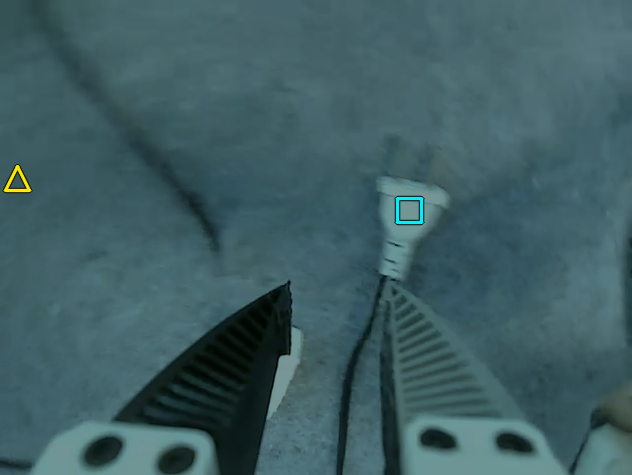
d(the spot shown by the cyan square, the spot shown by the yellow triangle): 158 millimetres.
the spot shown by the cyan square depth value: 178 millimetres.
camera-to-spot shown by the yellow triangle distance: 182 millimetres.
